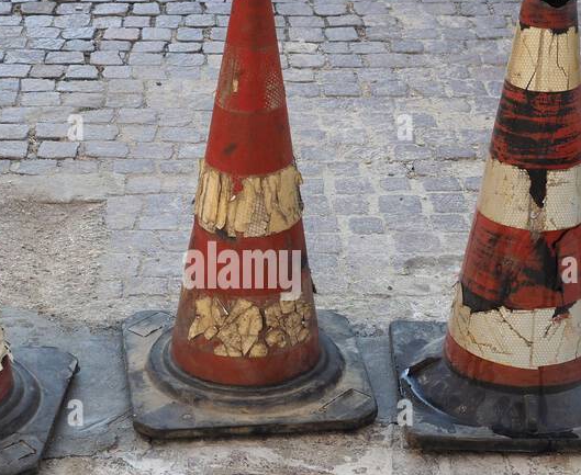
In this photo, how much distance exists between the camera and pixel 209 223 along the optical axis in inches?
170

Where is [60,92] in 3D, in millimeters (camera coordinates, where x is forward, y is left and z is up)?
(6408, 991, 624)

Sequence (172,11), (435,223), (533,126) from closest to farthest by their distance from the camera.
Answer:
(533,126)
(435,223)
(172,11)

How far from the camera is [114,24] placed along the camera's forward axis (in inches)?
276

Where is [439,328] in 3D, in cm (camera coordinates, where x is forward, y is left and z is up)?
(487, -49, -30)

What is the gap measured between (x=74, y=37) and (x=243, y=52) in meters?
2.90

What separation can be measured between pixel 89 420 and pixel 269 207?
2.81 ft

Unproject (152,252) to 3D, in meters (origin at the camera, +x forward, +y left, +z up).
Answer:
(5.31, 0.50, -0.06)

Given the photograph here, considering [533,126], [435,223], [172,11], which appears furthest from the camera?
[172,11]

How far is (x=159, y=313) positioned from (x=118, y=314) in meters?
0.17

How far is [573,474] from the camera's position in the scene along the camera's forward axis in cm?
429

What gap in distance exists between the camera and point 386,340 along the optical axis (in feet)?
16.1

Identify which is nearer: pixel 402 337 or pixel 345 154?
pixel 402 337

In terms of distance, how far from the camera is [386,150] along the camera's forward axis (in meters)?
6.05

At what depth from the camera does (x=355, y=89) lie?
6522 mm

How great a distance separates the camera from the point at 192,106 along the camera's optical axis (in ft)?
20.7

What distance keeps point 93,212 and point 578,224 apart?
6.56ft

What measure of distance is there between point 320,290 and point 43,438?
1.27 metres

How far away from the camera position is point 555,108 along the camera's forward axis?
4.20 meters

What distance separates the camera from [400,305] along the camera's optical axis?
5.07 metres

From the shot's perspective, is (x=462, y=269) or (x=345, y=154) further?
(x=345, y=154)

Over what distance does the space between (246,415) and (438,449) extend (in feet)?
1.89

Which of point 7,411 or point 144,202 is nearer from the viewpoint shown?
point 7,411
